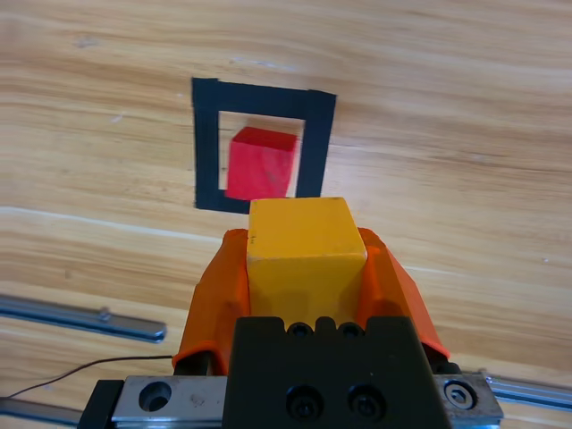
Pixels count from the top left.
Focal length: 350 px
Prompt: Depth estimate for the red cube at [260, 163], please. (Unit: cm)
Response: 22.6

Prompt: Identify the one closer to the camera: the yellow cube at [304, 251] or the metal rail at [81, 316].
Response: yellow cube

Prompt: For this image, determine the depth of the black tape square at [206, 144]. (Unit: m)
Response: 0.267

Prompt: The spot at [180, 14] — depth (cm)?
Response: 22.7

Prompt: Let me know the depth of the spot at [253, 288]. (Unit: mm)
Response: 121

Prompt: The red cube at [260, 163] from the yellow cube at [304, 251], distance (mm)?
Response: 122

